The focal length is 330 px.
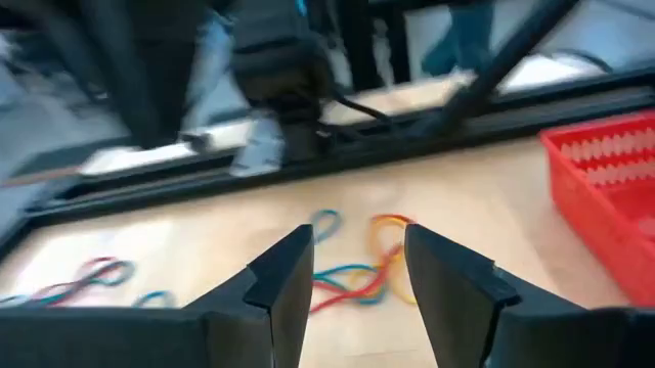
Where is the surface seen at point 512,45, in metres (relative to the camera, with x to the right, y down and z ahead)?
(0.153, -0.119, 0.276)

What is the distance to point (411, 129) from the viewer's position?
34.3cm

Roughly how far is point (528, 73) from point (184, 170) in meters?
0.457

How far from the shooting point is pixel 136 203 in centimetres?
39.7

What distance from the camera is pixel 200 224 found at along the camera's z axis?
0.349m

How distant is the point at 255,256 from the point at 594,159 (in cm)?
28.1

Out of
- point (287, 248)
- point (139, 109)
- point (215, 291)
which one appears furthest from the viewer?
point (139, 109)

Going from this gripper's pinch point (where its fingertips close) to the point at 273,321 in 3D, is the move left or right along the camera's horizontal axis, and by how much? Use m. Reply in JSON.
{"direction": "left", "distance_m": 0.020}

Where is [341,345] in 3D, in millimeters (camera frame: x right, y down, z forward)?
(7, 103, 215)

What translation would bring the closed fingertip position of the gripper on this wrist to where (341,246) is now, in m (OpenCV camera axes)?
(-0.001, 0.031, 0.169)

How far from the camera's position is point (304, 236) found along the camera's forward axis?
0.093 m

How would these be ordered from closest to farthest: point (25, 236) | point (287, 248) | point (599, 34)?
point (287, 248) → point (25, 236) → point (599, 34)

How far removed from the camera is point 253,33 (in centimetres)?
28.0

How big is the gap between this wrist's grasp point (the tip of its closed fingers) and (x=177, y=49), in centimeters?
9.4

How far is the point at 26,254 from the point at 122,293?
190 mm

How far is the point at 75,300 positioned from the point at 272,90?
0.269m

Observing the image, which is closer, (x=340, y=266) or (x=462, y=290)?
(x=462, y=290)

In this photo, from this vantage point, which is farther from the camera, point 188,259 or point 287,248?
point 188,259

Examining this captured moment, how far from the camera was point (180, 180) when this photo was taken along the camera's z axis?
404 millimetres

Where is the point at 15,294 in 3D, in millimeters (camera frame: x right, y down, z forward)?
(-318, 109, 332)

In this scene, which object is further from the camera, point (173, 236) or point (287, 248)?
point (173, 236)

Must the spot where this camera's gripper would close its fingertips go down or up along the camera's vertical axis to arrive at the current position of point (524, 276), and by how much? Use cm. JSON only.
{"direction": "down", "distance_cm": 4.1}

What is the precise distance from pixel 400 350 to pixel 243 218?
0.662 ft

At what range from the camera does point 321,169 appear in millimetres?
356

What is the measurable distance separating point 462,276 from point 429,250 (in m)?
0.016

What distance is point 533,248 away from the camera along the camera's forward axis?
0.234 m

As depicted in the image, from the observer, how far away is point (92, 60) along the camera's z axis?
4.87 inches
